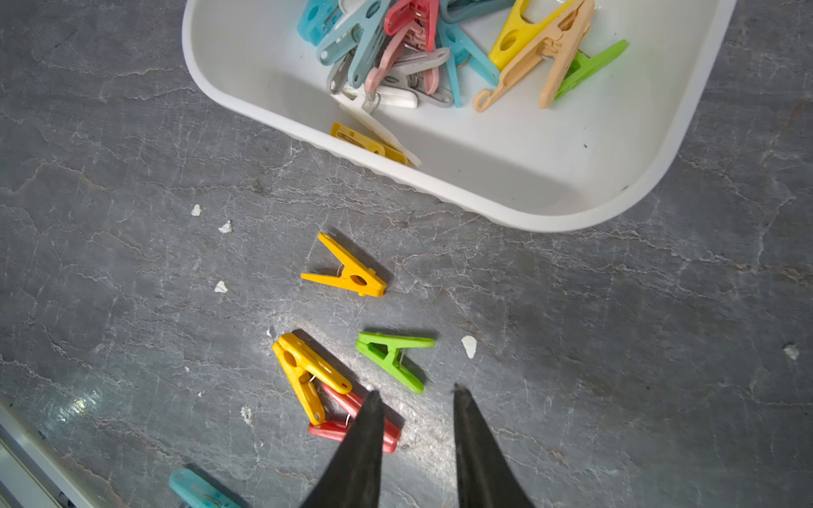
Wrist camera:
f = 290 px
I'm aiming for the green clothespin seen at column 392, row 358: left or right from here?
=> left
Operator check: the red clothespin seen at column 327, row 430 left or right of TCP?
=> left
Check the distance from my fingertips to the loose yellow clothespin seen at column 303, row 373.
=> 112 mm
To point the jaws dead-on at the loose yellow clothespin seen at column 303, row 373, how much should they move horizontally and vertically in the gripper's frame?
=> 69 mm to the left, 60 mm down
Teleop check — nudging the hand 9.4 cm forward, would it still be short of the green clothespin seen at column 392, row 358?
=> no
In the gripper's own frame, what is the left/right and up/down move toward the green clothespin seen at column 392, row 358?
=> 13 mm to the left, 46 mm down
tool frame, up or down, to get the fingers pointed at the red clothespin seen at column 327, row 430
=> down
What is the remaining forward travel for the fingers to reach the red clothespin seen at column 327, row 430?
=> 46 mm
